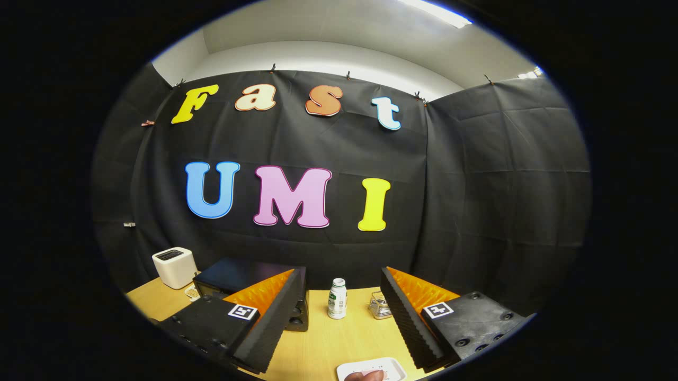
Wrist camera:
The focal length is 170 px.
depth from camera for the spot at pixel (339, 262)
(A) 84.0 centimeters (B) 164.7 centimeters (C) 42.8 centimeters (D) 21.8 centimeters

A

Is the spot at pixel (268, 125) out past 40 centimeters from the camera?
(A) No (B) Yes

B

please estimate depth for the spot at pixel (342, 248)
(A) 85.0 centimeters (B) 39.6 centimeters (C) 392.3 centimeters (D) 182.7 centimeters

A

